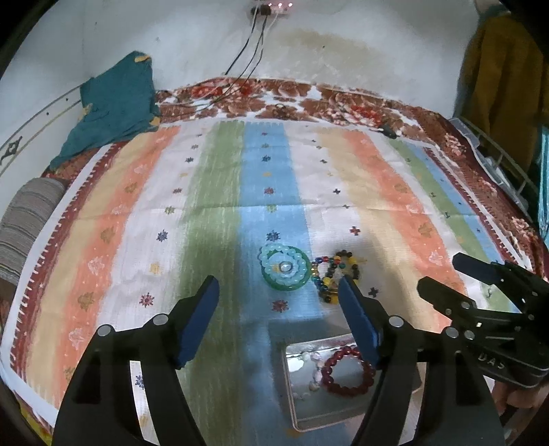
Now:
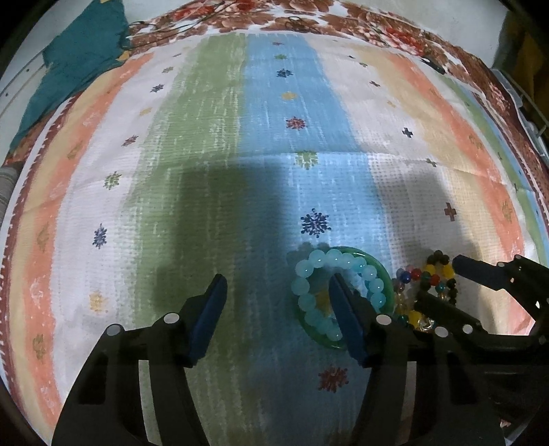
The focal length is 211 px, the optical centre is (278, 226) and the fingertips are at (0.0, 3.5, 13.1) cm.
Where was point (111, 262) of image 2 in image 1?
[169, 249]
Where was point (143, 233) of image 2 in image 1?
[190, 236]
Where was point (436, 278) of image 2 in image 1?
[338, 261]
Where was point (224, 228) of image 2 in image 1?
[231, 236]
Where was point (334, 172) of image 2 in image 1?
[284, 214]
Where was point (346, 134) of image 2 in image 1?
[295, 195]
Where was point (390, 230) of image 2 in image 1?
[312, 240]
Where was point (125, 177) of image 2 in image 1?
[178, 209]
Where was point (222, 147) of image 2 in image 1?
[230, 201]
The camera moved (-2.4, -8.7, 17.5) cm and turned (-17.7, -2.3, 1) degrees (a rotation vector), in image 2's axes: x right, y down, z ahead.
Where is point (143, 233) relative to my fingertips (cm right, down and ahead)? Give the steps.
Same point in image 1: (190, 236)
Lens distortion: noticeable, but triangulation still works here
With the camera's turn undone = (190, 236) rotated by (17.7, 2.3, -1) degrees = (197, 171)
Parallax in y = 171 - 233 = -62 px
Pixels from centre = 171 - 226 = -55 px
Depth = (focal length * move down - pixels from centre * move ahead) / parallax = (211 * (-8.7) - (-55) * 17.5) / (-62) = (-1835.7 - (-962.5)) / (-62) = -873.2 / (-62) = 14.1 cm
Right of the camera: about -10.5 cm
Down from the camera: about 0.6 cm
From the fingertips = (right, down, depth) - fingertips = (-10.5, 0.6, 14.1) - (0.0, 3.5, 13.1) = (-10.5, -2.9, 1.0) cm
Between the fingers? no
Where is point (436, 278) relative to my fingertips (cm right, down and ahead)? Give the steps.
Same point in image 1: (338, 261)
Lens distortion: too large to triangulate
Estimated depth: about 13.0 cm
Right of the camera: about 12.6 cm
Down from the camera: about 4.1 cm
From the fingertips = (right, down, depth) - fingertips = (12.6, 4.1, 13.0) - (0.0, 3.5, 13.1) = (12.6, 0.6, -0.1) cm
Between the fingers? no
